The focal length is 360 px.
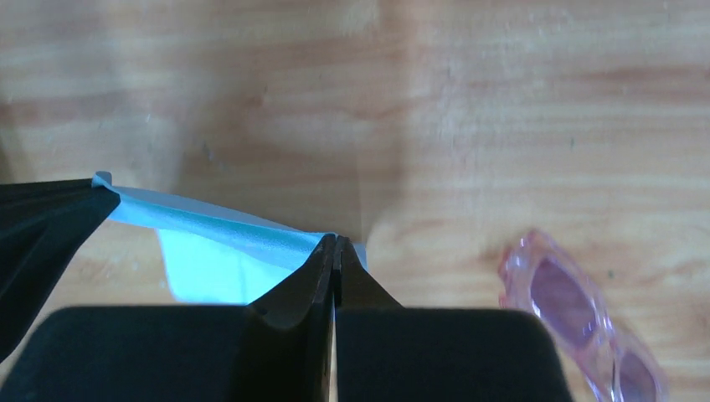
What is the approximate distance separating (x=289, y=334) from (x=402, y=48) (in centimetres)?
15.3

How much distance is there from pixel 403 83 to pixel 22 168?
9.41 inches

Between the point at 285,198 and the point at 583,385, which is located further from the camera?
the point at 583,385

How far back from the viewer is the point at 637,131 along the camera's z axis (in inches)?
6.57

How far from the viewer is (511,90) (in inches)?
6.59

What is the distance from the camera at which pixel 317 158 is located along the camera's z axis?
0.194 metres

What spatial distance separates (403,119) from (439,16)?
1.89 inches

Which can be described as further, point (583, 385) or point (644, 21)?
point (583, 385)

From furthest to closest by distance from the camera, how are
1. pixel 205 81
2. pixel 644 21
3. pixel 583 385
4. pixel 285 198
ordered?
pixel 583 385 → pixel 285 198 → pixel 205 81 → pixel 644 21

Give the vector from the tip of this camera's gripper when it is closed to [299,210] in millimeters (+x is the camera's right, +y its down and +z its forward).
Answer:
(-24, -13, 59)

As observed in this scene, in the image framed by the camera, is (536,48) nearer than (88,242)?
Yes

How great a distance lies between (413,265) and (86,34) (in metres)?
0.215

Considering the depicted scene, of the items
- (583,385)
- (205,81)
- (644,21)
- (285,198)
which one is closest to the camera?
(644,21)

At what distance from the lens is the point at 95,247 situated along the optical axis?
0.789 ft

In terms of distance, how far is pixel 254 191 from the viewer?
20.7 cm

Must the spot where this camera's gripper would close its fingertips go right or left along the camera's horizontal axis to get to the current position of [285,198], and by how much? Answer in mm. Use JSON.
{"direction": "left", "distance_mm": 32}

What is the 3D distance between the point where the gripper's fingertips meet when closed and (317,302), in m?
0.067

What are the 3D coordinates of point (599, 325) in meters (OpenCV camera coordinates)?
(0.145, 0.074, 0.208)

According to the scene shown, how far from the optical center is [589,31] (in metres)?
0.154

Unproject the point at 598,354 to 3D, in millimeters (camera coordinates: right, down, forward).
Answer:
(149, 94, 216)

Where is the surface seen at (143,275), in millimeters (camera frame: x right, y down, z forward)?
(-142, 52, 245)

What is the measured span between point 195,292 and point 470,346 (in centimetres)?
24.7

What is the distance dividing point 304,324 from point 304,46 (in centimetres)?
14.5

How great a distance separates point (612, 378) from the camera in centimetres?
22.4

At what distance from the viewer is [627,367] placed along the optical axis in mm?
217

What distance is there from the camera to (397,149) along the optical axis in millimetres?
186

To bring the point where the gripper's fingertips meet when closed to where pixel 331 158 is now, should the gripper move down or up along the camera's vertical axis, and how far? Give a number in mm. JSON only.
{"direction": "up", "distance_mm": 41}
